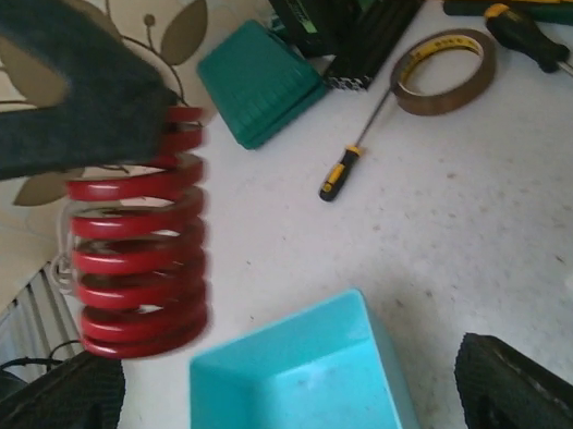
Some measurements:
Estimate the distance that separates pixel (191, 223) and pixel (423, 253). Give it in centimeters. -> approximately 28.5 cm
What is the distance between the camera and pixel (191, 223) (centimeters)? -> approximately 8.8 cm
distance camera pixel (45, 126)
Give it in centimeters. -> approximately 6.9 cm
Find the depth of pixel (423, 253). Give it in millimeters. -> approximately 340 mm
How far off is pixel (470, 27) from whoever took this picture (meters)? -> approximately 0.437 m
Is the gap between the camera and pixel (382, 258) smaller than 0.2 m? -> nope
